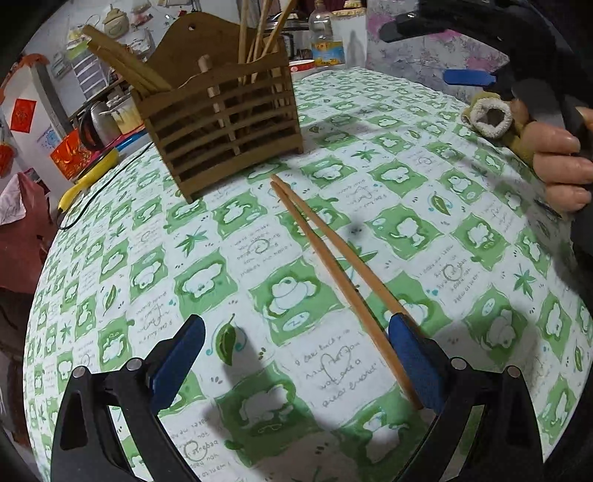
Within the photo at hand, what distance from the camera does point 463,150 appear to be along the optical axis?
0.206m

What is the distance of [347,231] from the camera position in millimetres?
158

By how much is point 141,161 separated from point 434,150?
1.610 ft

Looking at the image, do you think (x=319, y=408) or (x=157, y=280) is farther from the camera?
(x=157, y=280)

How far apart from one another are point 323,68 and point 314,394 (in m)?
0.839

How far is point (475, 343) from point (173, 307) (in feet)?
0.639

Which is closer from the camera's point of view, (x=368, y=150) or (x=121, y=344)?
(x=121, y=344)

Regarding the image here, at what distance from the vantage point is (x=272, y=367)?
0.110 metres

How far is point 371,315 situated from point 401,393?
4.7 centimetres

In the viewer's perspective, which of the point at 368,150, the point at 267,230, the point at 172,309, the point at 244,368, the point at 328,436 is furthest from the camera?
the point at 368,150

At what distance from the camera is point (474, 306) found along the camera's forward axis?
0.349 ft

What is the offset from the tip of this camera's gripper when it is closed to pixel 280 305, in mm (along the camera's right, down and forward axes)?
(-10, -4, 1)

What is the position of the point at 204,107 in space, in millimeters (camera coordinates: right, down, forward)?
(-82, -127, 159)

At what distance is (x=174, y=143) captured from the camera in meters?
0.169

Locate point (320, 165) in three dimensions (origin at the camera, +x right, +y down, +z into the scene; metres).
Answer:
(0.023, -0.087, 0.216)

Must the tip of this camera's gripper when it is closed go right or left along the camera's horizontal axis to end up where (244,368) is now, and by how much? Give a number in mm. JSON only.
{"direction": "left", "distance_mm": 29}

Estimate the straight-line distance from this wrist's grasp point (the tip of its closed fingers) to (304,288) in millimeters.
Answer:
15

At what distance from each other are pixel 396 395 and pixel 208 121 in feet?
0.796

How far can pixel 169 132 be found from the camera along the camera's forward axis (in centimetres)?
15.9

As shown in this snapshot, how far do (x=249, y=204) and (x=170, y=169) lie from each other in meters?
0.088

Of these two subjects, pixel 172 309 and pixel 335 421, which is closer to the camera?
pixel 335 421

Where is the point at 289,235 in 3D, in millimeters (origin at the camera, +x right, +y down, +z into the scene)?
(-6, -12, 163)

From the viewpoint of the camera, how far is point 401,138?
23.1 cm

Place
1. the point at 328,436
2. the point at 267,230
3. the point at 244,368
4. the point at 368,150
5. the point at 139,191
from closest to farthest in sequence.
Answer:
the point at 328,436 < the point at 244,368 < the point at 267,230 < the point at 368,150 < the point at 139,191

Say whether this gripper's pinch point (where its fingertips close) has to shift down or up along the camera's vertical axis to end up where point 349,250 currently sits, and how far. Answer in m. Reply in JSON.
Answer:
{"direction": "up", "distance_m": 0.036}

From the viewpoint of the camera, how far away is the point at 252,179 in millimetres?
217

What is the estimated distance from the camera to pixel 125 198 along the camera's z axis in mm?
258
